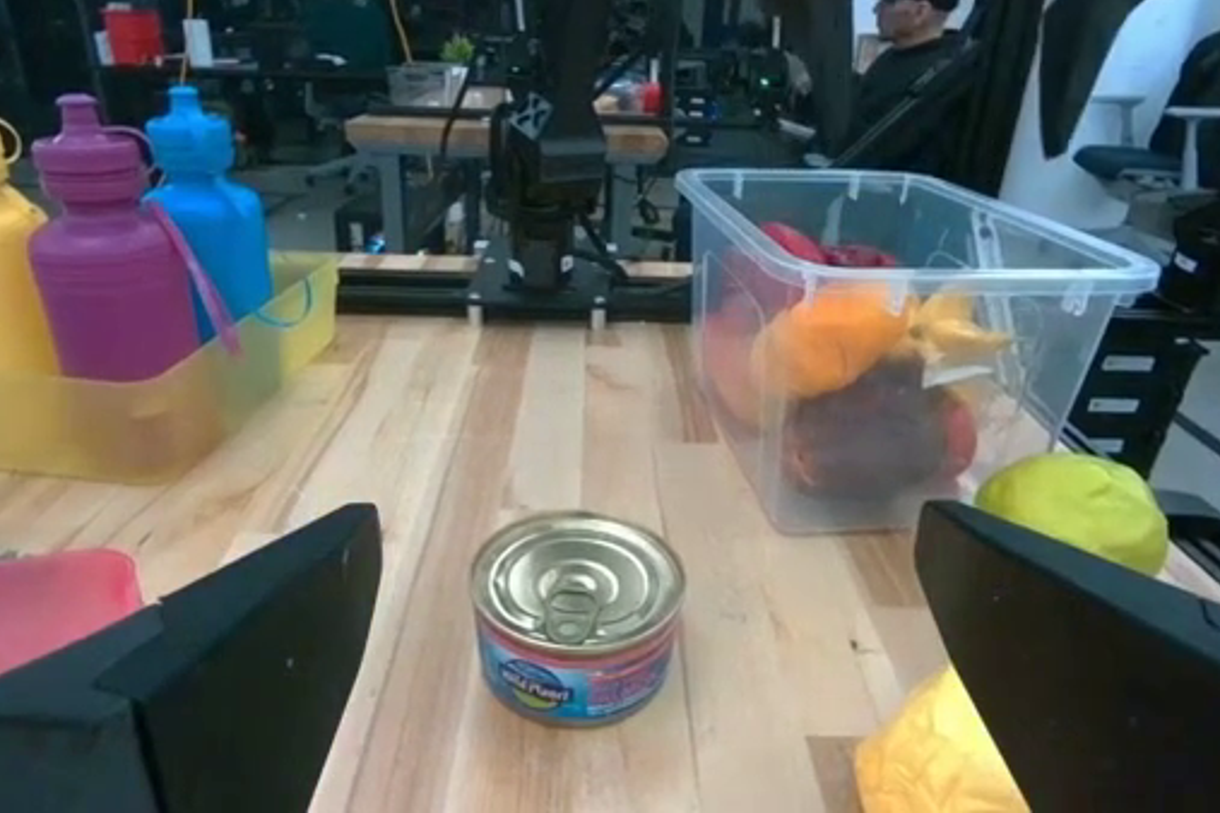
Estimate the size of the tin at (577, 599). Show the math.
Real size ≈ 8.8 cm
Opposite edges: (577, 513), (577, 725)
Size in the image = 725 - 513 = 212 px
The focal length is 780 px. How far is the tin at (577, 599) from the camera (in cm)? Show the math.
Depth = focal length · real size / size in the image = 780 · 8.8 / 212 = 32.4 cm
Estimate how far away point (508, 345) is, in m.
0.649
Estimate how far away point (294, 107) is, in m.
4.610
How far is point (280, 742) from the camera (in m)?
0.078
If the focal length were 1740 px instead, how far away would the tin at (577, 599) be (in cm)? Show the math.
Depth = focal length · real size / size in the image = 1740 · 8.8 / 212 = 72.2 cm
